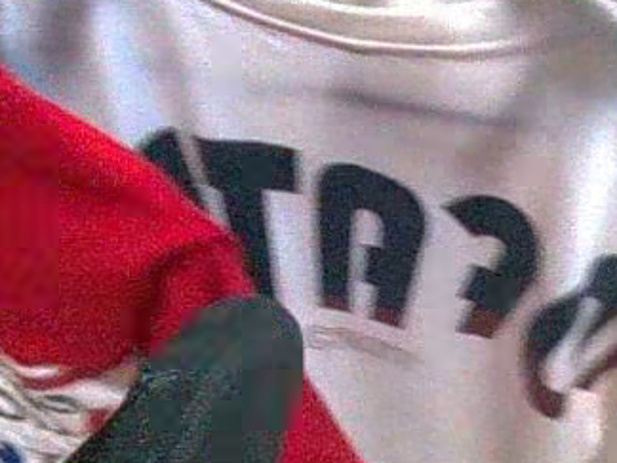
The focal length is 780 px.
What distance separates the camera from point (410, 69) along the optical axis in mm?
336

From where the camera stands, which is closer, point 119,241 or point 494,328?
point 119,241

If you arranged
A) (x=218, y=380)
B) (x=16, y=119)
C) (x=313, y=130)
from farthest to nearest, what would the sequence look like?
(x=313, y=130) → (x=16, y=119) → (x=218, y=380)

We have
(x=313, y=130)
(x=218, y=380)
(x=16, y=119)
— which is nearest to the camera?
(x=218, y=380)

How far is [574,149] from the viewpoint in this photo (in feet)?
1.065

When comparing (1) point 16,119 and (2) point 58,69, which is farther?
(2) point 58,69

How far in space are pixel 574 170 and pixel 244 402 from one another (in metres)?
0.278

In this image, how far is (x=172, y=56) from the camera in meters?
0.370

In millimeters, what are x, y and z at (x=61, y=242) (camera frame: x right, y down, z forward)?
(-86, 5, 289)

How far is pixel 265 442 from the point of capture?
0.087 metres

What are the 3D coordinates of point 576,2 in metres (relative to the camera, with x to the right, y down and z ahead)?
(0.106, -0.091, 0.300)

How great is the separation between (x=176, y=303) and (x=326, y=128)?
0.414 ft

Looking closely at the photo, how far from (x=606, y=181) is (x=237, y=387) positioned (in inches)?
11.18

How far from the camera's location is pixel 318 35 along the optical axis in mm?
339

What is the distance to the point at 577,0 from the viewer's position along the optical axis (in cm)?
29.9

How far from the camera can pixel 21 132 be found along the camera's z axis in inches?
10.56

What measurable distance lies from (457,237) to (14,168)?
20.1 centimetres

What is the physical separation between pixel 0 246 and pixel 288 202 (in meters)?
0.139

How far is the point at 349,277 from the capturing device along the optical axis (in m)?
0.414

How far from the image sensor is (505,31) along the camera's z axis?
0.315 metres

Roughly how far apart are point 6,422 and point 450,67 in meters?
0.261

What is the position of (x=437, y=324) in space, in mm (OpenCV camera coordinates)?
(71, 51, 419)
